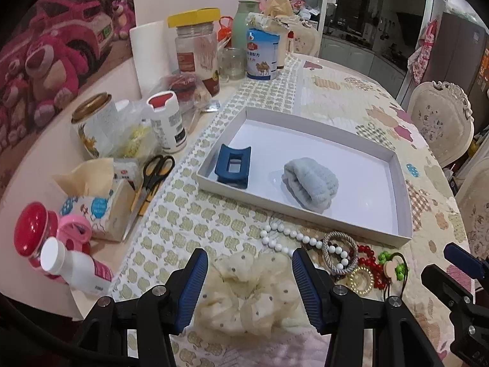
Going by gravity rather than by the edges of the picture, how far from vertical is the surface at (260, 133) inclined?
89°.
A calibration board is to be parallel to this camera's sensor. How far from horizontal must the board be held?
39°.
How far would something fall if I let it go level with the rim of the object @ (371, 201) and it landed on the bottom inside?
29 mm.
